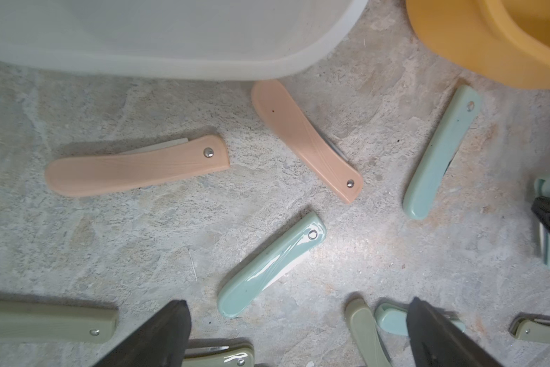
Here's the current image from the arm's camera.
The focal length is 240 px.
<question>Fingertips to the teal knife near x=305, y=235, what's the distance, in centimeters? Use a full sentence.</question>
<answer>The teal knife near x=305, y=235 sits 7.6 centimeters from the gripper's fingertips.</answer>
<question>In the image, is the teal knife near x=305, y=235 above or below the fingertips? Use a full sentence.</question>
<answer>The teal knife near x=305, y=235 appears above the fingertips in the image.</answer>
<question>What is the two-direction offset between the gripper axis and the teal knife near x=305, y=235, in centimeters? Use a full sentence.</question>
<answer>Aligning the claw with the teal knife near x=305, y=235 in the gripper's own frame takes 0.3 centimeters right and 2.6 centimeters down.</answer>
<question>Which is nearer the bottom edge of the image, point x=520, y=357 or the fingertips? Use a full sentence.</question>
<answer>Point x=520, y=357 is nearer the bottom of the image than the fingertips.</answer>
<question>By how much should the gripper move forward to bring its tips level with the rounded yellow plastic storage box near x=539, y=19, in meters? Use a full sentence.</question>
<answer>The approach-axis offset between the TCP and the rounded yellow plastic storage box near x=539, y=19 is 0.136 meters.</answer>
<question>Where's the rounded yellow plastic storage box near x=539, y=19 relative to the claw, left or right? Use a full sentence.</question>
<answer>Relative to the gripper, the rounded yellow plastic storage box near x=539, y=19 is on the right.</answer>
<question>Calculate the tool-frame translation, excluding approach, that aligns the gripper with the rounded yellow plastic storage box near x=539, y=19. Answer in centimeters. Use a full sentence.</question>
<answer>To line the gripper up with the rounded yellow plastic storage box near x=539, y=19 in its own frame, it should move 17.2 centimeters right and 10.4 centimeters up.</answer>
